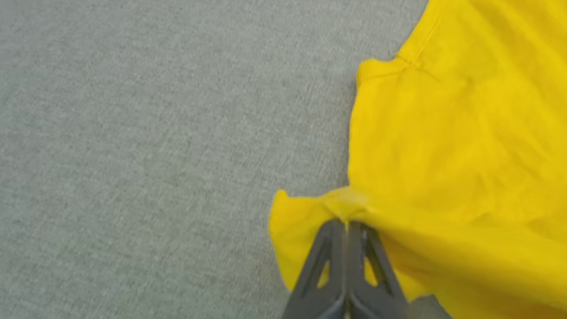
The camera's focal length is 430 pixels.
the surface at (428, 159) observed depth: 7.6 inches
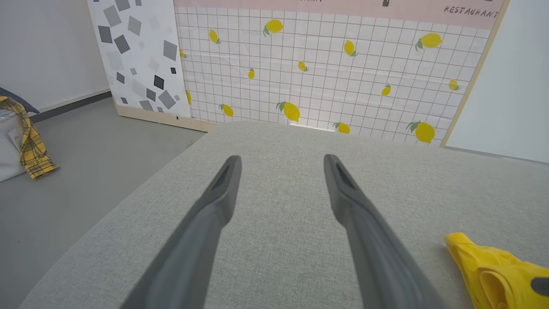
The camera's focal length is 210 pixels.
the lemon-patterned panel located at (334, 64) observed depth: 33.4 inches
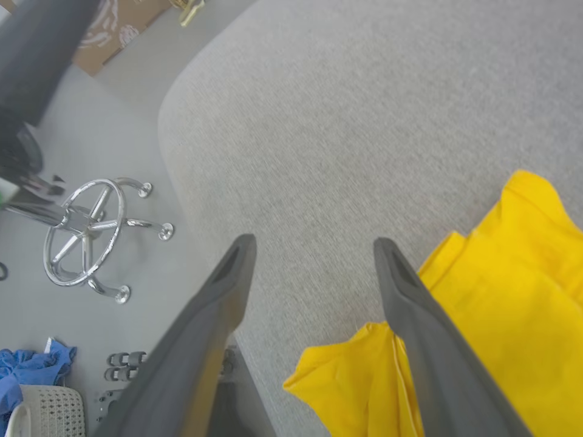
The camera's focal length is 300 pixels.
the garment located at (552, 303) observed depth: 4.2 inches
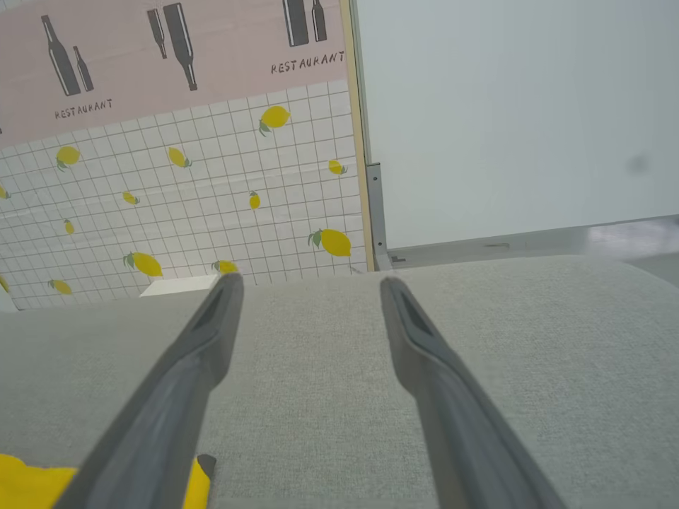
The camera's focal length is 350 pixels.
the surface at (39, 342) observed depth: 16.0 inches
